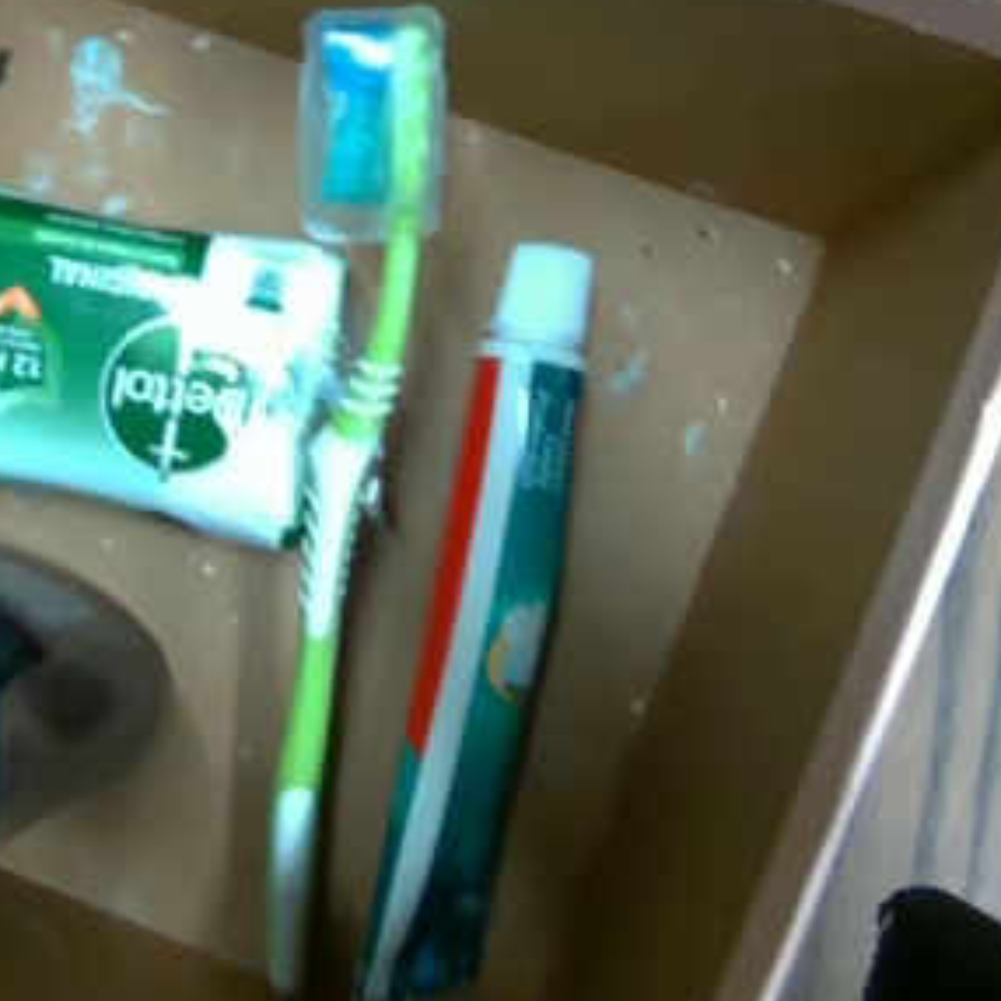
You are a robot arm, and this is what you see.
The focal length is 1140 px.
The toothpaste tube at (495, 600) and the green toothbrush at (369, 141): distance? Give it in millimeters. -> 82 millimeters
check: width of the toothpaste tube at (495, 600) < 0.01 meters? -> No
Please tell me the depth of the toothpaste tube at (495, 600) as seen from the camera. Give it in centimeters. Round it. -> 21 centimeters
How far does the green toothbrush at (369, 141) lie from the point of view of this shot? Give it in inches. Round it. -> 7 inches
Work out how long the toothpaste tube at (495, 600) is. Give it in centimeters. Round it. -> 15 centimeters
